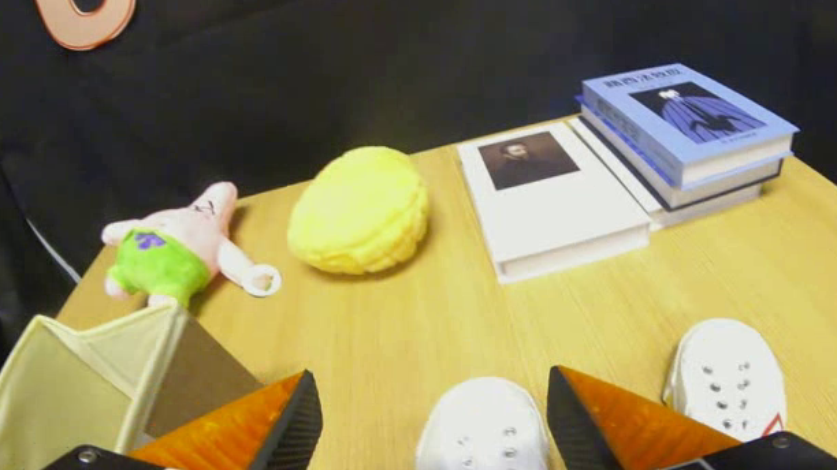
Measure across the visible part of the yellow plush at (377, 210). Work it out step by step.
Real size ≈ 13.1 cm
Edge pixels: (293, 210), (427, 210)
Size in pixels = 427 - 293 = 134 px
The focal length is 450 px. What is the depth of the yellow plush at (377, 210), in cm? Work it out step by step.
Distance from the camera = focal length × real size / size in pixels = 450 × 13.1 / 134 = 44.0 cm
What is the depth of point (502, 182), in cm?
49.6
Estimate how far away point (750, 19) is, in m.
0.66
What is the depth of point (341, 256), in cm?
41.2
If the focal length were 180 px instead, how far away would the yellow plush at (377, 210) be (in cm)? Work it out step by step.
Distance from the camera = focal length × real size / size in pixels = 180 × 13.1 / 134 = 17.6 cm
